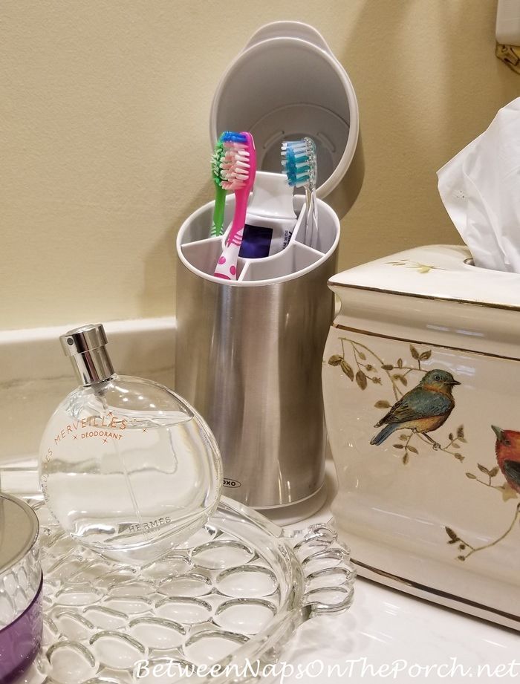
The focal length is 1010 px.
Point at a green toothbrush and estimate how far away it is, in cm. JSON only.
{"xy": [218, 189], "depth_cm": 60.3}
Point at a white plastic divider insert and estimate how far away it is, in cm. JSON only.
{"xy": [262, 266], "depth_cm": 58.9}
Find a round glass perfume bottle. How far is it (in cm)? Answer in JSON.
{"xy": [127, 460], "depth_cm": 53.5}
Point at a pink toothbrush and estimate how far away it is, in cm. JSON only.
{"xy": [242, 189], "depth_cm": 59.3}
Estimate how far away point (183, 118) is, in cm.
66.1
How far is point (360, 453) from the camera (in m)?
0.543
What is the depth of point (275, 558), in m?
0.537
